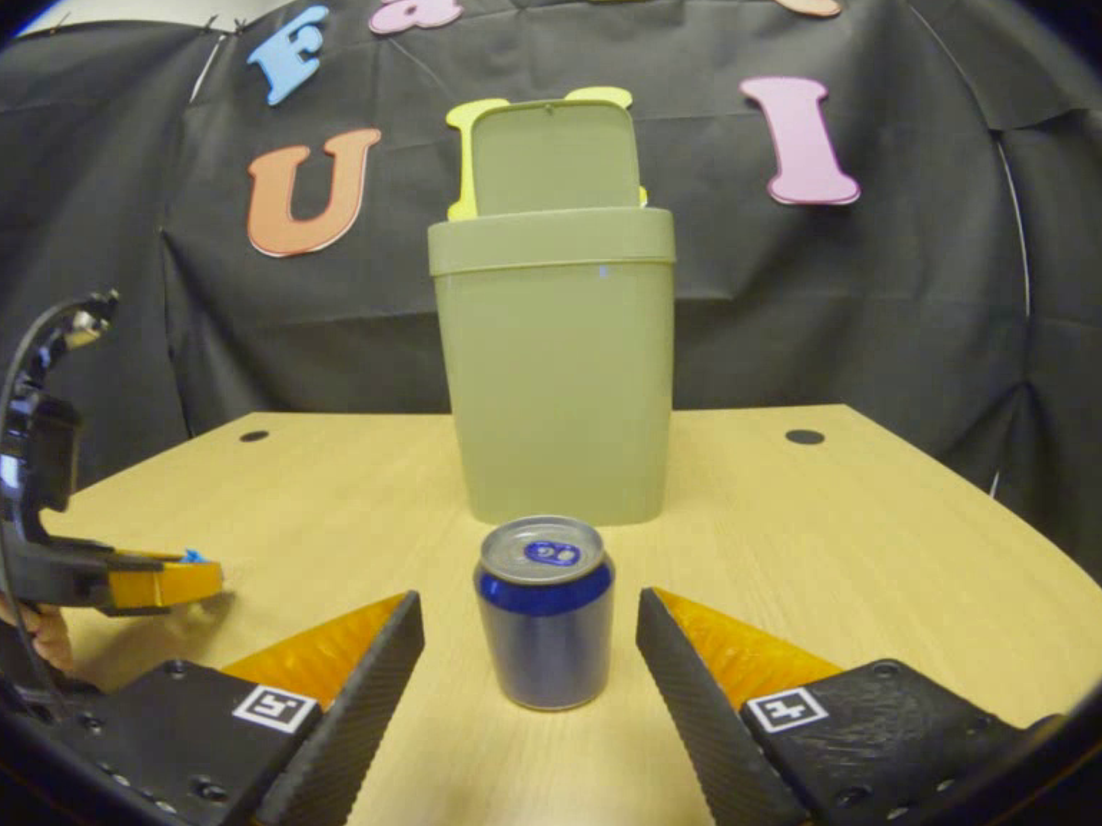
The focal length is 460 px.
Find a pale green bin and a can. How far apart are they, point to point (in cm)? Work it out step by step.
Pale green bin: pixel (553, 275), depth ~ 33.5 cm
Can: pixel (547, 569), depth ~ 16.3 cm
Offset in the image plane ~ 17.9 cm
Depth offset = 33.5 - 16.3 = 17.2 cm
Straight-line distance = sqrt(offset in the image plane**2 + depth offset**2) = sqrt(17.9**2 + 17.2**2) = 24.8 cm
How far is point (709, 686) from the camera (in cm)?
8.2
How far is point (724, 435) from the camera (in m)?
0.59
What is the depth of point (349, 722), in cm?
7.2
